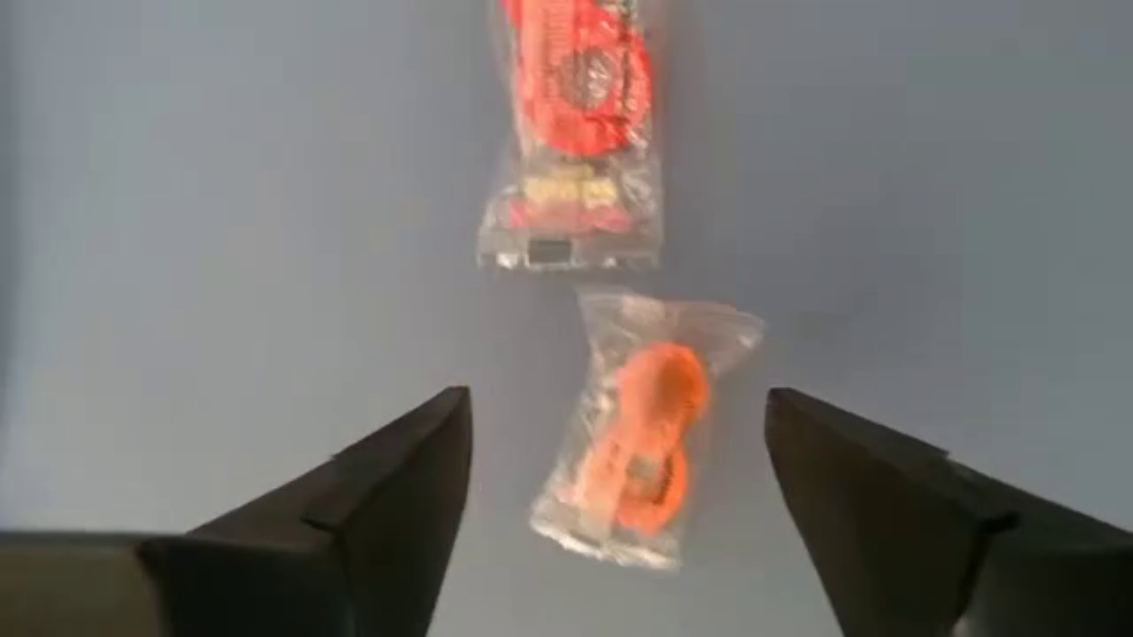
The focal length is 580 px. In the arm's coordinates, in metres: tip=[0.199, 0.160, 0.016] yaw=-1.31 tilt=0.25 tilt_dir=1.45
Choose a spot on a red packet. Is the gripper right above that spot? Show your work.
Red packet: pixel (570, 107)
Going straight down, the gripper lands at: (634, 393)
Gap right in the image ≈ -0.011 m
Gap up in the image ≈ 0.058 m
Image right, in the arm's axes = (cos(yaw), sin(yaw)) = (cos(-1.31), sin(-1.31)) = (0.258, -0.966)
Image up, in the arm's axes = (-sin(yaw), cos(yaw)) = (0.966, 0.258)
Move = gap right · image right + gap up · image up = -0.011 · (0.258, -0.966) + 0.058 · (0.966, 0.258) = (0.053, 0.026) m
Target = tip + move = (0.199, 0.160) + (0.053, 0.026) = (0.252, 0.186) m
Distance to move = √(0.053² + 0.026²) = 0.059 m
Lined up (within 0.02 m)? 0.059 ≥ 0.02, so no
